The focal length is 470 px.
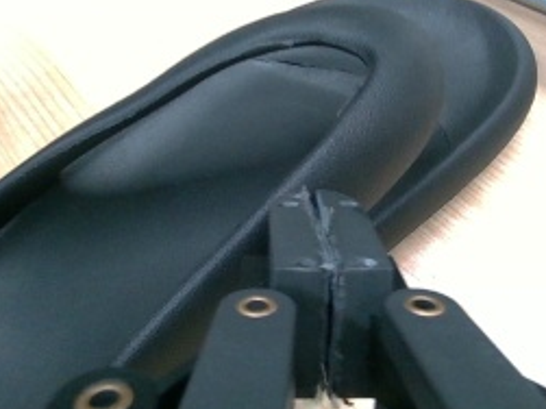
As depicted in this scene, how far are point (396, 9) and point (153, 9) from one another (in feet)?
0.44

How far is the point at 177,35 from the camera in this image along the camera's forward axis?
9.48 inches

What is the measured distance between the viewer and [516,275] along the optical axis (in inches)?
5.75

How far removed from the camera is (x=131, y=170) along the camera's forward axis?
158 mm

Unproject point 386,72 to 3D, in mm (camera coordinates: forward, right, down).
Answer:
(121, 29, -34)

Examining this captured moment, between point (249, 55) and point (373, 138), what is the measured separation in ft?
0.15

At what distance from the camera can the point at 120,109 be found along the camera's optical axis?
0.14m

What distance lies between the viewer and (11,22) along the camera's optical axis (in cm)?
27.6

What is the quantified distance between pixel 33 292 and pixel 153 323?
0.237 feet

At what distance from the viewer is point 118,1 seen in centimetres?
26.8

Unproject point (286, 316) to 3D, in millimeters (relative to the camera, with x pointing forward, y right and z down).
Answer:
(69, 2, 16)

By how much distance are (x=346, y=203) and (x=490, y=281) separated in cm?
7.7

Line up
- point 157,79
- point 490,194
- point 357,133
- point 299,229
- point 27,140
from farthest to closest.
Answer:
1. point 27,140
2. point 490,194
3. point 157,79
4. point 357,133
5. point 299,229

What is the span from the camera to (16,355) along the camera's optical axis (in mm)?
134

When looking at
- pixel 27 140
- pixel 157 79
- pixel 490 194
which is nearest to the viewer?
pixel 157 79

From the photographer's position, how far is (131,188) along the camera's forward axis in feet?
0.51

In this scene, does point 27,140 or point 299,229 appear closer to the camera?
point 299,229

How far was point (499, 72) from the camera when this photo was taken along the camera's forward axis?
16.6cm

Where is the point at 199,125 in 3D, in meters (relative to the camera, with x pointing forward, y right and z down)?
(0.159, -0.025, -0.027)

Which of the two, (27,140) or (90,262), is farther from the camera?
(27,140)

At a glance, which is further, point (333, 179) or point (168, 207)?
point (168, 207)

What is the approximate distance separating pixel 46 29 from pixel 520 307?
0.27m
